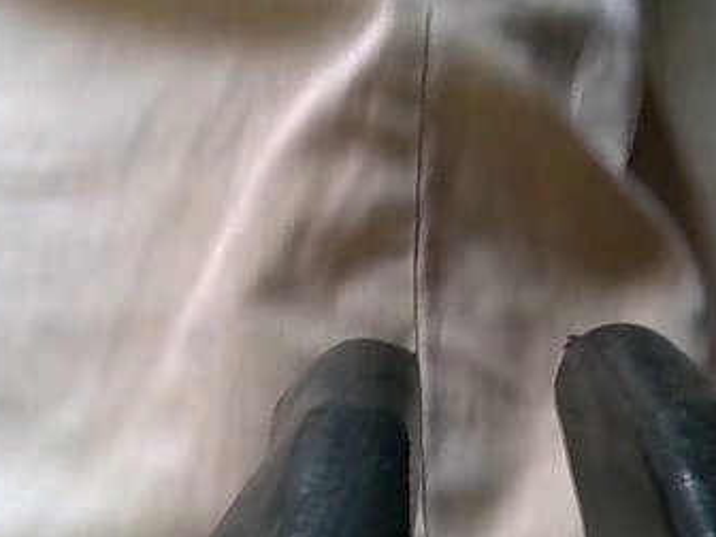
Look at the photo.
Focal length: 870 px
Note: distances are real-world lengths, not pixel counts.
**Question:** distance between point (708, 82) and point (691, 448)?
**Answer:** 327 mm.

**Question:** Please report the distance between the lens and point (163, 128).
**Answer:** 214 mm.

**Question:** Tell me the distance from the viewpoint to point (86, 207).
**Answer:** 211 mm.

